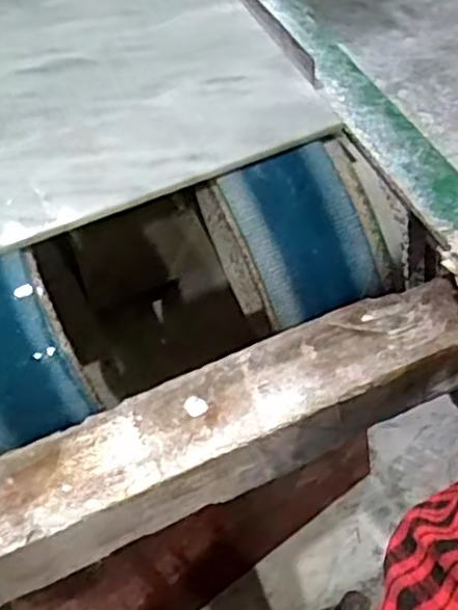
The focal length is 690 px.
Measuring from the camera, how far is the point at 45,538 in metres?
0.595

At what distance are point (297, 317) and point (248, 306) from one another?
241 millimetres

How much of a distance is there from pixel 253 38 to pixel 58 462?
1.717 feet

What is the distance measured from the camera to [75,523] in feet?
1.946

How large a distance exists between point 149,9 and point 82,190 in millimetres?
322

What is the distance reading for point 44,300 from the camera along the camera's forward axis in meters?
0.660

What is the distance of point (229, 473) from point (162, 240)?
0.954m

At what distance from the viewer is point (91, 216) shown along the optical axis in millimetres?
662

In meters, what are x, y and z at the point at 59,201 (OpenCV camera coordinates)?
(-0.154, -0.096, 0.684)

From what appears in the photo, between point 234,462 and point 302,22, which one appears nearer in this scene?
point 234,462

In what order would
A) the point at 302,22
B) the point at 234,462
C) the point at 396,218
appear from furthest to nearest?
1. the point at 302,22
2. the point at 396,218
3. the point at 234,462

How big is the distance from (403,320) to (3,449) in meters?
0.386

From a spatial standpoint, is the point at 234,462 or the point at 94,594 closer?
the point at 234,462

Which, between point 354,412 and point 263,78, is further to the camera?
point 263,78

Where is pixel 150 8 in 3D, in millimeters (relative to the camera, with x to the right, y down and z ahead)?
(-91, -362, 889)

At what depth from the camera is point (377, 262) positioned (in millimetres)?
683

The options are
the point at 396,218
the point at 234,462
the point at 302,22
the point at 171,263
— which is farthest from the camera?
the point at 171,263

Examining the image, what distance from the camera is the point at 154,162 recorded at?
708 mm

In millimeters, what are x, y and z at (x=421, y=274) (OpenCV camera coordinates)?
(212, -32, 739)

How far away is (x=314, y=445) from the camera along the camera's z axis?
2.153 feet

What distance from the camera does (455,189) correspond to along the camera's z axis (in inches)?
25.35

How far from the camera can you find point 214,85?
2.510 feet

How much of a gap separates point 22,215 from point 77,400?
0.593 ft
